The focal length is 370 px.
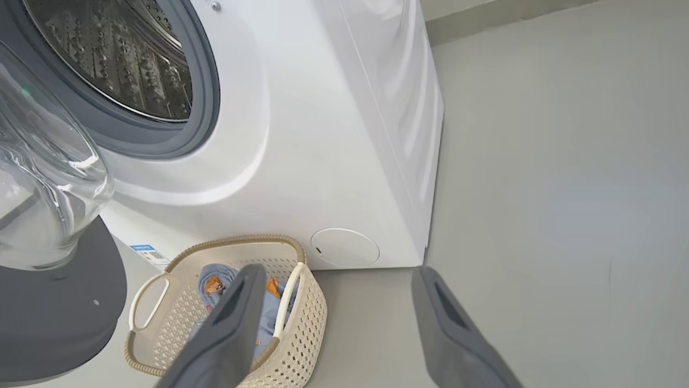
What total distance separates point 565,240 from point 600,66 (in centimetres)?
41.6

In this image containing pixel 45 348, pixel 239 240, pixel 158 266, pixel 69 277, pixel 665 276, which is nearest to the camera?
pixel 45 348

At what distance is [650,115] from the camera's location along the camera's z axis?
0.60 metres

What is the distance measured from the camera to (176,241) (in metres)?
0.67

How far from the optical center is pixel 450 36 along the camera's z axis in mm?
1010

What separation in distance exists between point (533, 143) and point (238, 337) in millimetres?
694

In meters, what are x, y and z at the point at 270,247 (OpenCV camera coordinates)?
(-0.116, 0.084, 0.577)

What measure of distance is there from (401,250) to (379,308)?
97 mm

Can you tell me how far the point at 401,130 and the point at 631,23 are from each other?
0.65 metres

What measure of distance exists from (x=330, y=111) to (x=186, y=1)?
0.547 ft

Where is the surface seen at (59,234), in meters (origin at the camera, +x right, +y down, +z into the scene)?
(-0.287, 0.040, 0.357)

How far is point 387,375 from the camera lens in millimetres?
479

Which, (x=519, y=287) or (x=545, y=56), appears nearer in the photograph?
(x=519, y=287)

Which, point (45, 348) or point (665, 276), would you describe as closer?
point (45, 348)

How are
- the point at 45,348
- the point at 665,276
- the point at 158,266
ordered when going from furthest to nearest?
the point at 158,266, the point at 665,276, the point at 45,348

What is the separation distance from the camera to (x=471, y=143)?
28.55 inches

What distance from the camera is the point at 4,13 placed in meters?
0.44

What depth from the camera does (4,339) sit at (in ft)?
0.81

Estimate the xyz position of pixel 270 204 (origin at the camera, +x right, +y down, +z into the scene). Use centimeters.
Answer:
(-10.4, 1.6, 52.1)

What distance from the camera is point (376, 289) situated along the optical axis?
579mm

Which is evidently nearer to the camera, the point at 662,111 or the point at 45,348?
the point at 45,348

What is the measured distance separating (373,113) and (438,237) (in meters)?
0.27

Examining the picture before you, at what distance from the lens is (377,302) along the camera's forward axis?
56.2 centimetres
